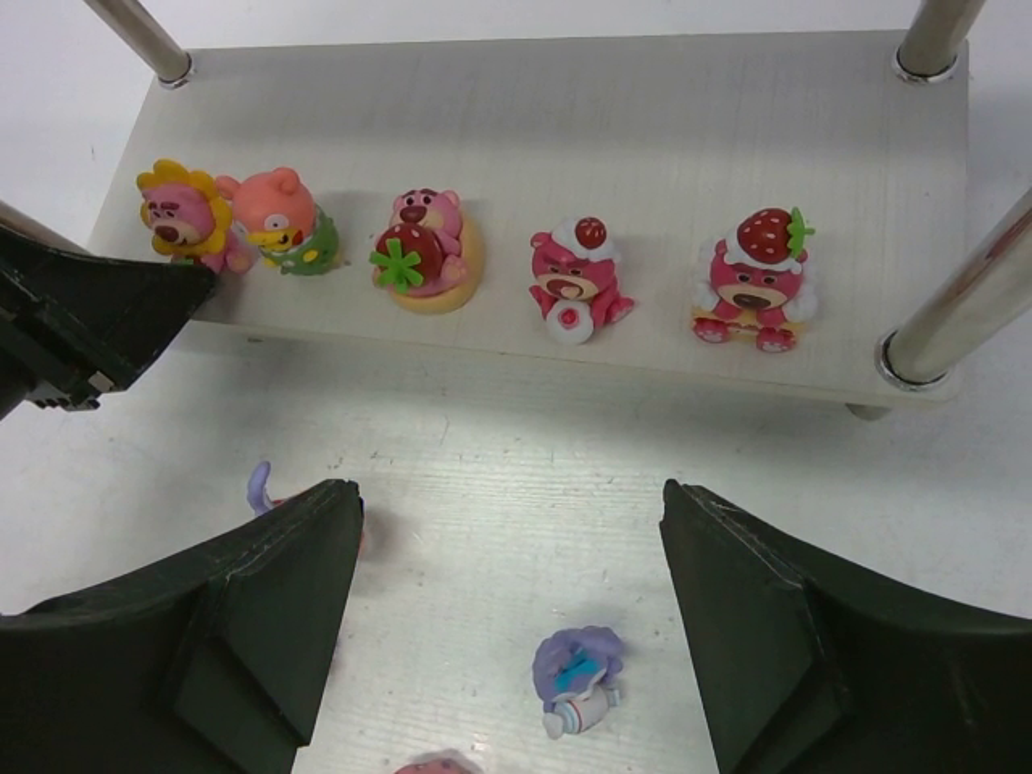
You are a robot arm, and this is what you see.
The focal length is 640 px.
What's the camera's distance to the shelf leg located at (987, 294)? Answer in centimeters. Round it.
20 cm or so.

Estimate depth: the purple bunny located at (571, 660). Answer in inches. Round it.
The purple bunny located at (571, 660) sits about 11 in away.

